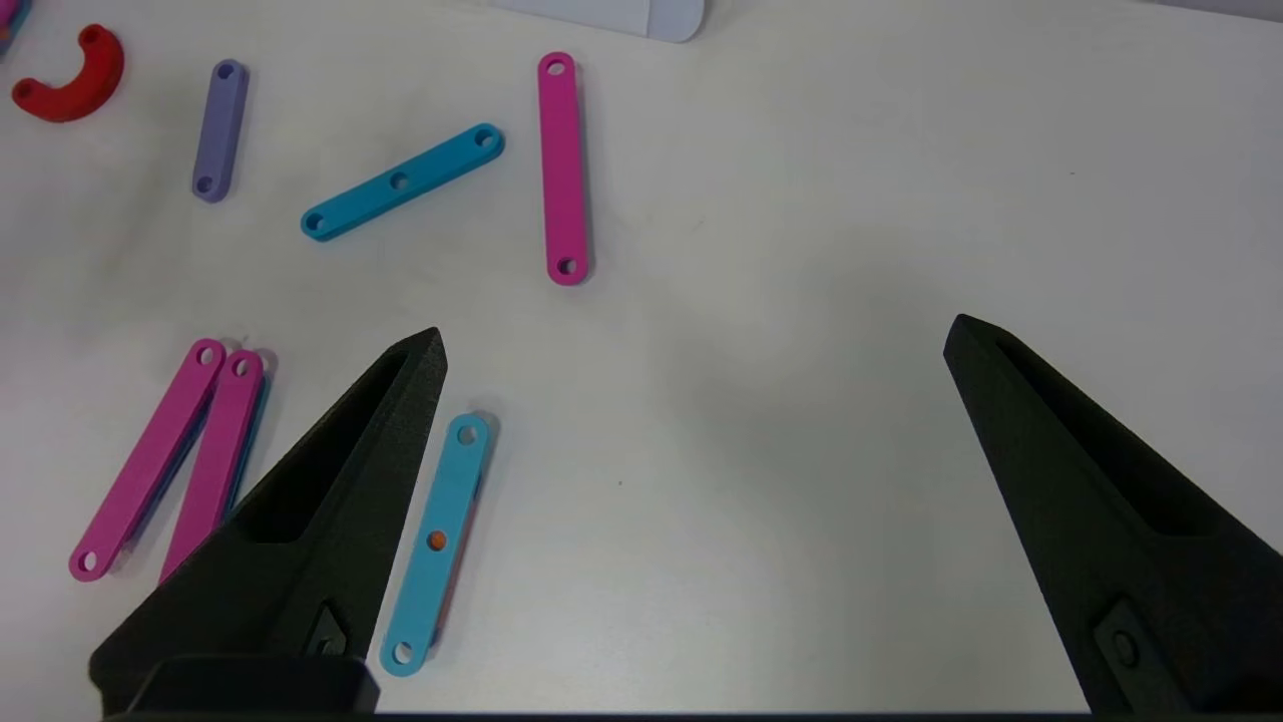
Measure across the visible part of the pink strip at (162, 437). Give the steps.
Real size: about 13.0 cm
Endpoints: (81, 580), (218, 342)
Apparent size = sqrt((218 - 81)^2 + (580 - 342)^2) = 275 px
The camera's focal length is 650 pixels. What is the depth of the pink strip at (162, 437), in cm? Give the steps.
Distance from the camera = focal length * real size / apparent size = 650 * 13.0 / 275 = 30.7 cm
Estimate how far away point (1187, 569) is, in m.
0.075
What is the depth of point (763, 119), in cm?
33.9
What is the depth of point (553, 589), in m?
0.299
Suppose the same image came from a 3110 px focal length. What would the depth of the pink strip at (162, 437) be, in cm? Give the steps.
Distance from the camera = focal length * real size / apparent size = 3110 * 13.0 / 275 = 147.0 cm
